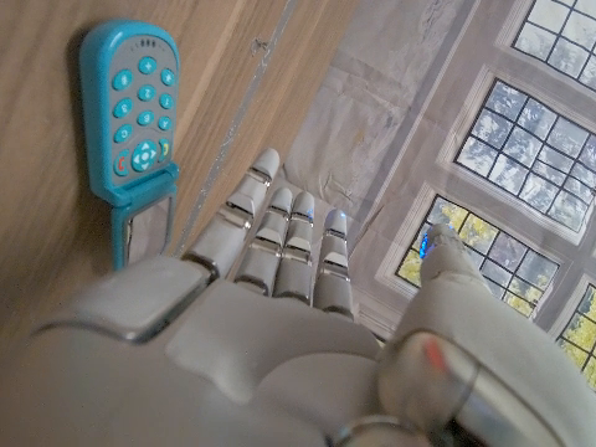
closer one? the blue toy phone at (129, 114) / the spot at pixel (370, 291)
Answer in a sentence.
The blue toy phone at (129, 114) is the nearer one.
Where along the depth axis is the spot at pixel (50, 103), counting from the camera? Answer in a sentence.
I'd estimate 13.4 centimeters.
Which one's nearer, the spot at pixel (421, 150) or the spot at pixel (75, 210)? Answer in a sentence.
It's the spot at pixel (75, 210).
